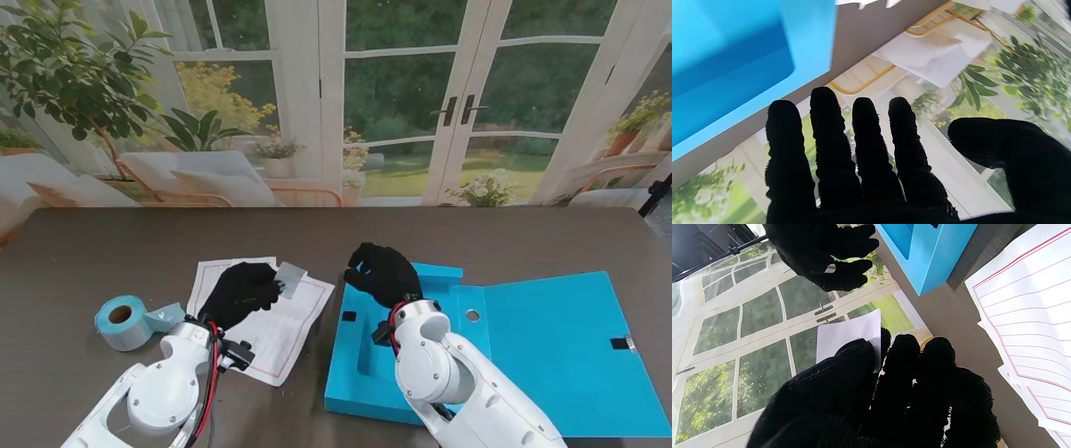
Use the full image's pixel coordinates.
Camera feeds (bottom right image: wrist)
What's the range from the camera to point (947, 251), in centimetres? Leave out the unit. 21.6
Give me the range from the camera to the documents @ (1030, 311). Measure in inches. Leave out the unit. 6.8
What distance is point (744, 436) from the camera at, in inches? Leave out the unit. 16.3
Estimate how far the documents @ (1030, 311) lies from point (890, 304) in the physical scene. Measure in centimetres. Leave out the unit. 38.9
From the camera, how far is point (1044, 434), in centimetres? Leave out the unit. 23.4
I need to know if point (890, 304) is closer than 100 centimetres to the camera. yes
